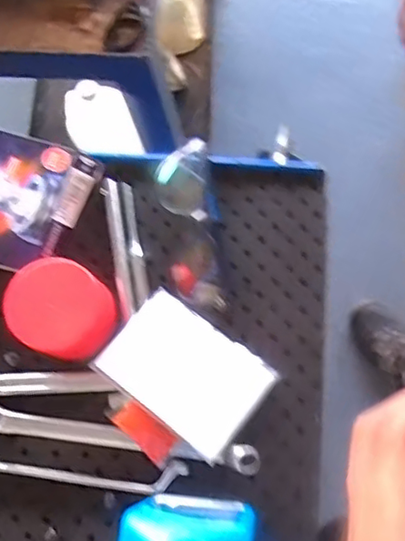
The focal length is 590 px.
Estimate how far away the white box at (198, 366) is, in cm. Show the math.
Endpoints: (127, 321), (247, 421)
Physical size: about 11.5 cm
Size in the image = sqrt((247 - 127)^2 + (421 - 321)^2) = 156 px
Distance from the camera = focal length * physical size / size in the image = 590 * 11.5 / 156 = 43.5 cm
